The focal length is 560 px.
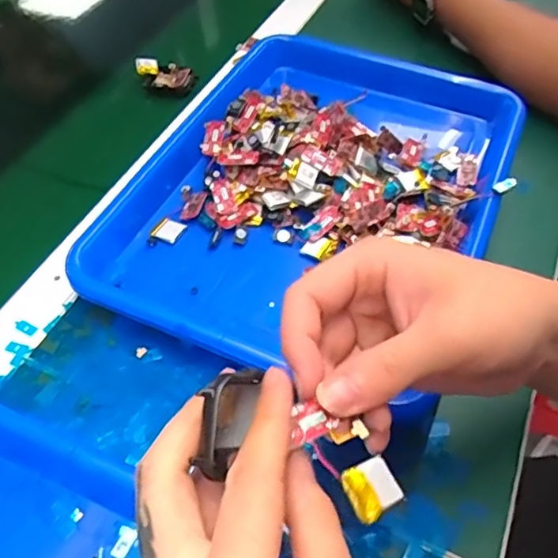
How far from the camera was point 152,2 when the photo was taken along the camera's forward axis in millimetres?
1820

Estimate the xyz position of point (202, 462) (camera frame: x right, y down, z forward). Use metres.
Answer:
(-0.026, 0.063, 0.190)

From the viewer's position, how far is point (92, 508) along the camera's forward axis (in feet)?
0.967

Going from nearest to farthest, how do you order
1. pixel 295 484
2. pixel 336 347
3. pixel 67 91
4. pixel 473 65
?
pixel 295 484 → pixel 336 347 → pixel 473 65 → pixel 67 91

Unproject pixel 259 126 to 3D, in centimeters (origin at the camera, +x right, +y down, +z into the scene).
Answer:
(-1.5, -11.9, 43.5)

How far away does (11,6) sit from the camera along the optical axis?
123.5 cm

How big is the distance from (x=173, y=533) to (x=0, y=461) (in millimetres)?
182

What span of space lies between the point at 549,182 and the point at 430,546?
1.131ft

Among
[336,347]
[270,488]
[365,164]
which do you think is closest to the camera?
[270,488]

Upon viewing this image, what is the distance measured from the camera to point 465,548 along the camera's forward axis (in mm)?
290

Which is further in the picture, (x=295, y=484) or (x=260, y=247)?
(x=260, y=247)

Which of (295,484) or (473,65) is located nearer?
(295,484)

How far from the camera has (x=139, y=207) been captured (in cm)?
42.5

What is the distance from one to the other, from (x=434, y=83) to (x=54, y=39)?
3.654 ft

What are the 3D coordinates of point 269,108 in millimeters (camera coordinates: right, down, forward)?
(-8, -137, 449)

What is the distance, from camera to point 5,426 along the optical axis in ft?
0.983

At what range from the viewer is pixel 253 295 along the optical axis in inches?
14.86

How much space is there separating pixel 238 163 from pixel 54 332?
17.6 cm

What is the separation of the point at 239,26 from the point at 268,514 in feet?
4.100

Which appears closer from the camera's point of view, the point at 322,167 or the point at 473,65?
the point at 322,167

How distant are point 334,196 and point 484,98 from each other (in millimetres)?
179

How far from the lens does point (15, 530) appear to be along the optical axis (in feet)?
0.955

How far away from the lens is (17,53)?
52.13 inches
